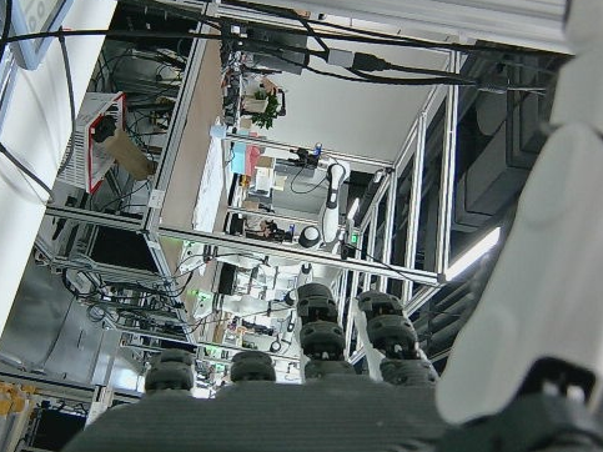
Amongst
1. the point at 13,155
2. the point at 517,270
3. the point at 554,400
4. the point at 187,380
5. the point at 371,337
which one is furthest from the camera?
the point at 13,155

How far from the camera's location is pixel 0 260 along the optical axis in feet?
3.36

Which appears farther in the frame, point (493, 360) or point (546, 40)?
point (546, 40)

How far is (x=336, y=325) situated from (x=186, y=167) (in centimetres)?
242.2

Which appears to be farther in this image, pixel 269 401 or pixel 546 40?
pixel 546 40

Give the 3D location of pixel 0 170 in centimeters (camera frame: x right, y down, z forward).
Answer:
(-51.9, -9.6, 97.1)

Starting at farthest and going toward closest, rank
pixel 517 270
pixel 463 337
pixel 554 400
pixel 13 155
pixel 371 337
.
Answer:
pixel 13 155 > pixel 371 337 > pixel 517 270 > pixel 463 337 > pixel 554 400

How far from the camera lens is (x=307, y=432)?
0.11m

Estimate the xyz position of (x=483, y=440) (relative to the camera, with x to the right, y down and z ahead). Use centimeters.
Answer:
(3.2, 3.7, 10.2)

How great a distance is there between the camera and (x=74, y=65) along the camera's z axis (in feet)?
3.94

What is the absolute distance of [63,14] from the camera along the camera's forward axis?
89.6cm

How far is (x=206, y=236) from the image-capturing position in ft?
7.51

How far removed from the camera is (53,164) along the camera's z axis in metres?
1.18

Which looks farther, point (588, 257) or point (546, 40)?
point (546, 40)

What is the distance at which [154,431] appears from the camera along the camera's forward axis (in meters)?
0.11

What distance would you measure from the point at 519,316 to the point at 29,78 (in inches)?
42.83

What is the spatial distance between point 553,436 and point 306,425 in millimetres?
44

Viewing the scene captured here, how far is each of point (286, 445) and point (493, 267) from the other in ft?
0.25

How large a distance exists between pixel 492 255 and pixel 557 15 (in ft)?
1.58

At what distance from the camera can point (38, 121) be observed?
108.4 centimetres

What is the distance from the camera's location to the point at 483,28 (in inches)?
21.77

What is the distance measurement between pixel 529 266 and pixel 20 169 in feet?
3.37

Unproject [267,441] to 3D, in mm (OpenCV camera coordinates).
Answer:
(-6, 41, 109)
